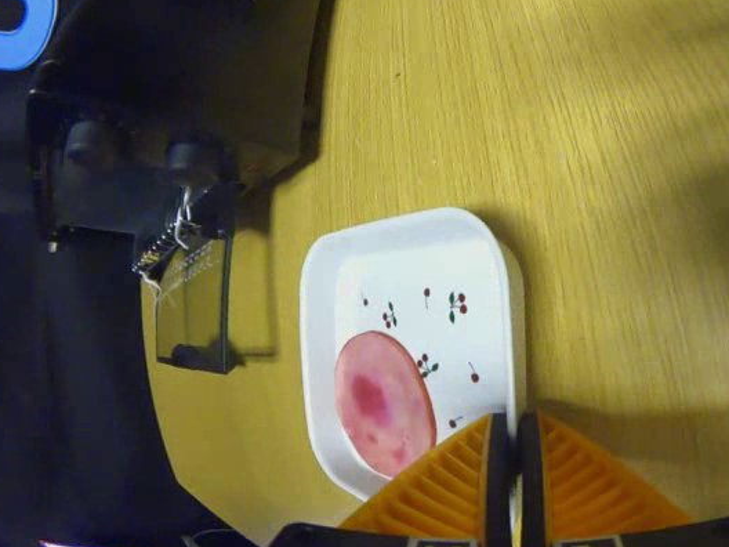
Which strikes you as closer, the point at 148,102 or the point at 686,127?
the point at 686,127

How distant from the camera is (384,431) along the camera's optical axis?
21.1 centimetres

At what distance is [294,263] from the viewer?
313 mm

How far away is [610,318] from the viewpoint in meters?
0.14

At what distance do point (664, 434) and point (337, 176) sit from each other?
0.23 m

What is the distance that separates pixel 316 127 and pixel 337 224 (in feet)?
0.29

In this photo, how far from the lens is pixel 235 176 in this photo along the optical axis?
0.968ft

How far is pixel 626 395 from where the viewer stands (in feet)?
0.43

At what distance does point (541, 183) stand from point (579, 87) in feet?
0.15

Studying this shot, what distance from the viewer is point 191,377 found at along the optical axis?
1.849 feet

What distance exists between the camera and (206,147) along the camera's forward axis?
25.3 cm

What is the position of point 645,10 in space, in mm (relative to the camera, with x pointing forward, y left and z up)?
(121, -99, 119)

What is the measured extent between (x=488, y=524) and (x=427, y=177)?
173 millimetres

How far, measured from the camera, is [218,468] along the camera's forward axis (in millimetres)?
534

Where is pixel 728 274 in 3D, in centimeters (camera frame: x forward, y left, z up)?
(10.5, -10.8, -0.3)

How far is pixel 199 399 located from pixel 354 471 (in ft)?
1.30

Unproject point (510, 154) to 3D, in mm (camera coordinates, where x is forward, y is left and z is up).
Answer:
(173, -58, 57)

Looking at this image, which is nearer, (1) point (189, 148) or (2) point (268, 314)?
(1) point (189, 148)

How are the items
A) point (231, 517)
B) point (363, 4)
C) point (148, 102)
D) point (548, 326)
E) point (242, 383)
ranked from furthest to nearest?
1. point (231, 517)
2. point (242, 383)
3. point (363, 4)
4. point (148, 102)
5. point (548, 326)

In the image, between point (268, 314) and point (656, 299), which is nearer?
point (656, 299)

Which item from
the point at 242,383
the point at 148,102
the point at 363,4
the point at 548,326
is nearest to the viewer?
the point at 548,326

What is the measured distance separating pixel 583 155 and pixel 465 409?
0.12m

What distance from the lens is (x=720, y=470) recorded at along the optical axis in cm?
10.3
